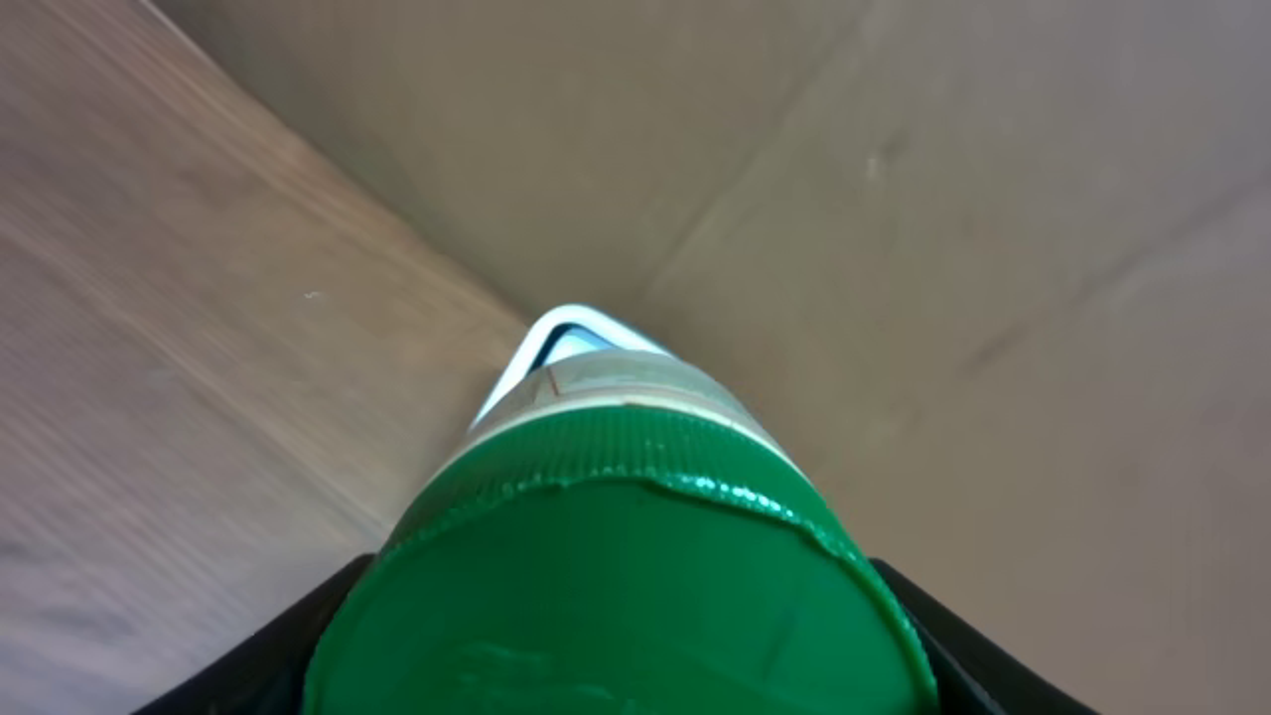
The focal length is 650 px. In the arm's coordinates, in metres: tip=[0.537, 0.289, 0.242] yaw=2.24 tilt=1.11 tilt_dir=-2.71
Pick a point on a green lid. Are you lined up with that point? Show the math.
Green lid: pixel (620, 572)
Going straight down, the gripper lands at: (628, 591)
Offset right in the picture ≈ -0.015 m
Offset up in the picture ≈ -0.008 m, ignoring height (the point only appears above the landing spot because of the viewpoint)
Picture right, in the arm's axes = (cos(yaw), sin(yaw)) = (cos(2.24), sin(2.24)) = (-0.620, 0.784)
Picture up, in the arm's axes = (-sin(yaw), cos(yaw)) = (-0.784, -0.620)
Move = offset right · picture right + offset up · picture up = -0.015 · (-0.620, 0.784) + (-0.008) · (-0.784, -0.620) = (0.016, -0.007) m
New position = tip + move = (0.537, 0.289) + (0.016, -0.007) = (0.553, 0.282) m
Distance to move = √(0.016² + (-0.007)²) = 0.017 m
Lined up (within 0.02 m)? 0.017 < 0.02, so yes
